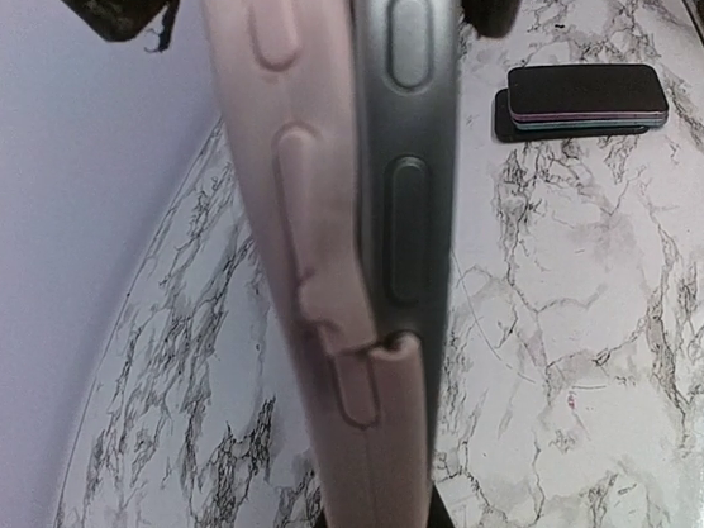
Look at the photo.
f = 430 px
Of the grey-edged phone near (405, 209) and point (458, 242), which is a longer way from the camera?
point (458, 242)

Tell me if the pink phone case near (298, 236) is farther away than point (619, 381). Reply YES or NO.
NO

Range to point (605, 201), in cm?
29.4 cm

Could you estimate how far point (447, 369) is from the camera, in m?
0.297 m

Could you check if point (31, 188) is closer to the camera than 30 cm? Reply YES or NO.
NO

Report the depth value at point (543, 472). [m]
0.230 m

